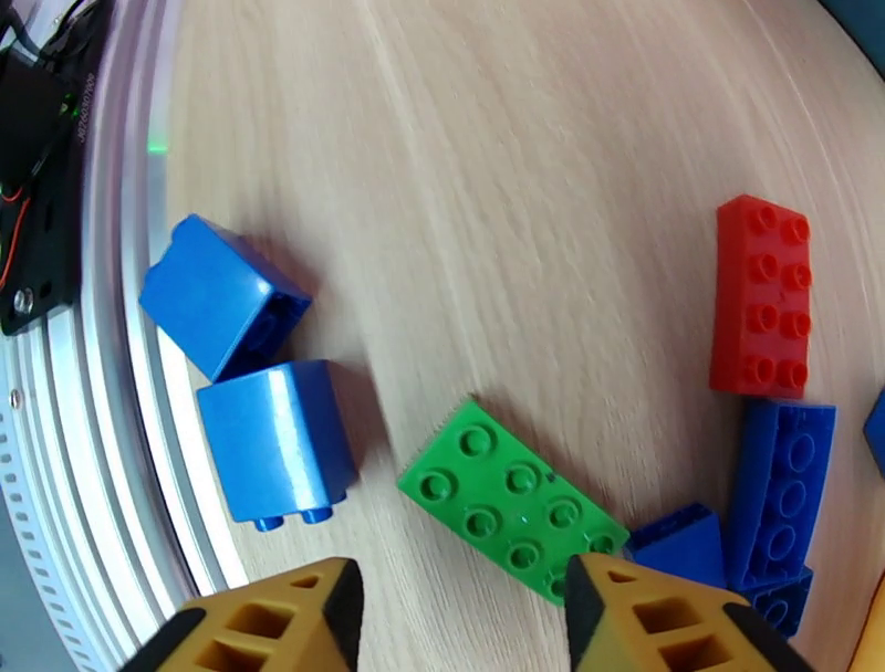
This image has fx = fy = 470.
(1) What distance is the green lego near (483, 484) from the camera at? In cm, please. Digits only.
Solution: 12.1
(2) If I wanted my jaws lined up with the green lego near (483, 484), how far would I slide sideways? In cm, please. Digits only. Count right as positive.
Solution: 0.5
